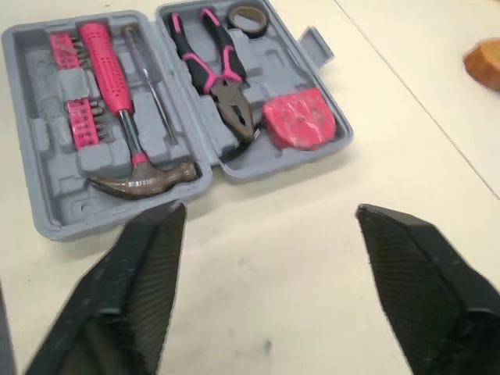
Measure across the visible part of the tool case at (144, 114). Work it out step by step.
Real size ≈ 24.9 cm
Opposite edges: (19, 137), (323, 83)
Size in pixels = sqrt((323 - 19)^2 + (137 - 83)^2) = 309 px
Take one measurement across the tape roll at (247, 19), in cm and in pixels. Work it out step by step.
Real size ≈ 4.3 cm
Opposite edges: (227, 13), (267, 26)
Size in pixels = sqrt((267 - 227)^2 + (26 - 13)^2) = 42 px
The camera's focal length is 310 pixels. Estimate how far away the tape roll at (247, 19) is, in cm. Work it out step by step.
Distance from the camera = focal length * real size / size in pixels = 310 * 4.3 / 42 = 31.7 cm
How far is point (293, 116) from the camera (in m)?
0.26
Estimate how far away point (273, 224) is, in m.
0.23
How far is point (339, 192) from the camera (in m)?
0.25
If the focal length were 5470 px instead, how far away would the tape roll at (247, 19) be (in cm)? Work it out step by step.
Distance from the camera = focal length * real size / size in pixels = 5470 * 4.3 / 42 = 560.0 cm
